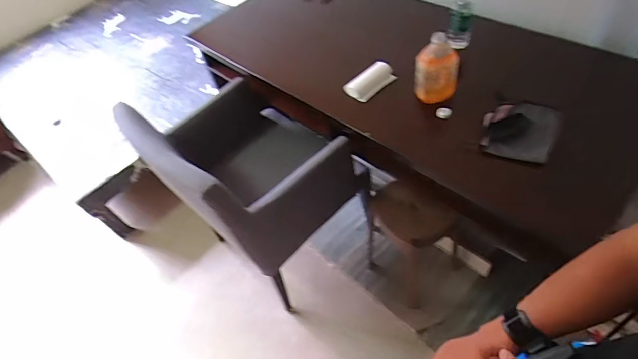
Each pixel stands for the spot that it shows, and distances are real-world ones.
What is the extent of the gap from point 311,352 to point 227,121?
100.1cm

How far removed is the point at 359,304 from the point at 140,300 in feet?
3.310

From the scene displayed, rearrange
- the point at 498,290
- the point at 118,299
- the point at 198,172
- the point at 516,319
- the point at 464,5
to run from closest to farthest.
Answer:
1. the point at 516,319
2. the point at 198,172
3. the point at 464,5
4. the point at 498,290
5. the point at 118,299

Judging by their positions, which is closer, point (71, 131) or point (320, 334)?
point (320, 334)

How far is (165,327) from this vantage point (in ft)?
5.354

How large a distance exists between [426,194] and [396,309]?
63.2 centimetres

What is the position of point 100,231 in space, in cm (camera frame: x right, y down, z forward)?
(-108.1, 25.8, 189.4)

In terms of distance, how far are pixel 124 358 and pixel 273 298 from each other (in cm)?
66.2

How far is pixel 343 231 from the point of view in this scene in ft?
5.832

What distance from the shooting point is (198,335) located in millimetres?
1572

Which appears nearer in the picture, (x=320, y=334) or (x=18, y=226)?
(x=320, y=334)

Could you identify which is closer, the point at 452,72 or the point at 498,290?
the point at 452,72

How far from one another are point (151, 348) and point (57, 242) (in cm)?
72.7

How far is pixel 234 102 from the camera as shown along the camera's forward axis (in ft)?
5.311

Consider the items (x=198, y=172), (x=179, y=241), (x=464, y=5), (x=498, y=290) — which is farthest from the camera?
(x=179, y=241)

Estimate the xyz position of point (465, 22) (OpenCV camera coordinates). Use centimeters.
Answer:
(47.0, -50.4, 123.0)

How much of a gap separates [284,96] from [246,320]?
93.2cm

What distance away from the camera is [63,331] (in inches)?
68.39

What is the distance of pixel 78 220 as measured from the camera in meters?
1.865

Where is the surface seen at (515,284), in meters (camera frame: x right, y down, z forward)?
(0.755, 0.401, 1.468)

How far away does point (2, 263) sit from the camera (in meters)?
1.764

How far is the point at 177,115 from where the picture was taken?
2011 mm

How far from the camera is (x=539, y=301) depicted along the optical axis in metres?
0.497
